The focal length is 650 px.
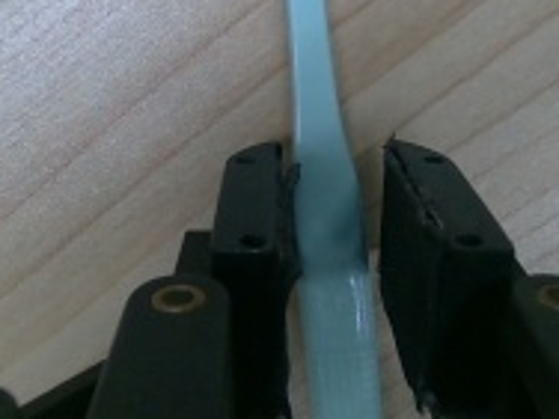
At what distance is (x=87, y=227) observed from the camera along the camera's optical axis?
0.114 meters

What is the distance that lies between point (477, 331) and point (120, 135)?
0.215 feet

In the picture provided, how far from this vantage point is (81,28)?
0.104m

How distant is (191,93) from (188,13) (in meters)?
0.013

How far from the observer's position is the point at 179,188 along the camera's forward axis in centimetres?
11.2

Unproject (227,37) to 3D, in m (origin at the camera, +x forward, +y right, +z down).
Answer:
(0.105, -0.009, -0.029)

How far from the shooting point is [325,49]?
0.104 m

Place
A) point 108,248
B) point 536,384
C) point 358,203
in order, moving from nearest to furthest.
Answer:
point 536,384, point 358,203, point 108,248

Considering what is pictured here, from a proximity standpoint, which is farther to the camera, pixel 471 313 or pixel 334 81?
pixel 334 81

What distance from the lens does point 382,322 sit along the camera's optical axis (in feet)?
0.334

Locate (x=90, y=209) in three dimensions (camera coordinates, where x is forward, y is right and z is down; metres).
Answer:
(0.113, -0.033, 0.000)

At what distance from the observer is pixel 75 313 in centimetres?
11.9

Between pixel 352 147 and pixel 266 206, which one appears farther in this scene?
pixel 352 147

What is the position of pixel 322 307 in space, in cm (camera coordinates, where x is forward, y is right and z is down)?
(9.6, 0.6, 1.4)

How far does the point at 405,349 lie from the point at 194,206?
45mm

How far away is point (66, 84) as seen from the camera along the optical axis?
106 millimetres

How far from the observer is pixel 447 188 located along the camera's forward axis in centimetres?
8.1

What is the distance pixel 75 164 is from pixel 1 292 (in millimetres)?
28

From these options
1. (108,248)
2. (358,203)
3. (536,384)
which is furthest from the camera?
(108,248)

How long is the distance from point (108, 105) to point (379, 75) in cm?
4.6

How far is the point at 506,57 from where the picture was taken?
107 millimetres

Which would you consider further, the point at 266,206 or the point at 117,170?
the point at 117,170
